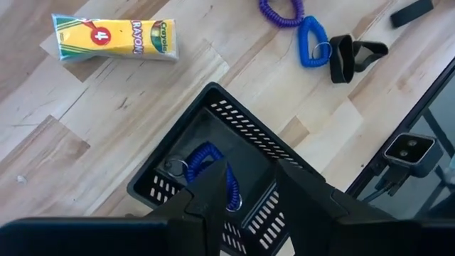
The blue coil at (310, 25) is where the yellow Crayola crayon packet has to end up. Which way does it move, left or right? Return JSON.
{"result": "right"}
Would moving the gripper ahead by 80 millimetres carry its fingertips past the yellow Crayola crayon packet? Return JSON.
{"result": false}
